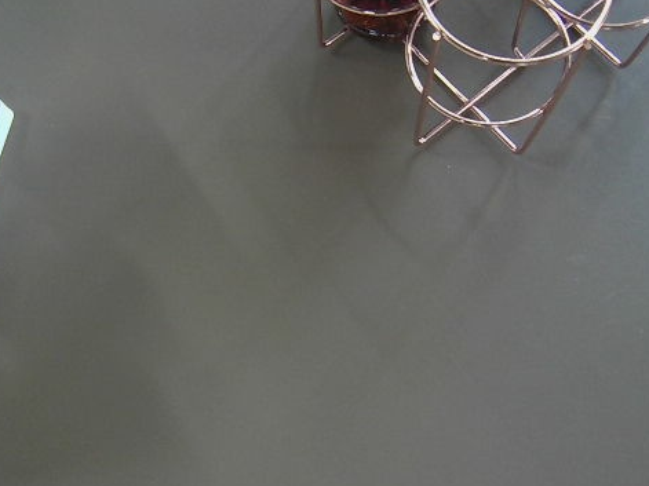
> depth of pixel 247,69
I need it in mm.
416 mm
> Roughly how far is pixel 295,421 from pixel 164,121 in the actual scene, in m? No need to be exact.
0.20 m
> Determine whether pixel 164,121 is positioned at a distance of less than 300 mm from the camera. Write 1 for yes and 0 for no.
0
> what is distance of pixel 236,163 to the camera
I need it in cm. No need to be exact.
40 cm
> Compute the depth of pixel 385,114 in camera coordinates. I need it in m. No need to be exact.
0.40 m
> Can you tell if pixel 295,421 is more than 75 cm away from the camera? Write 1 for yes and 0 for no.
0
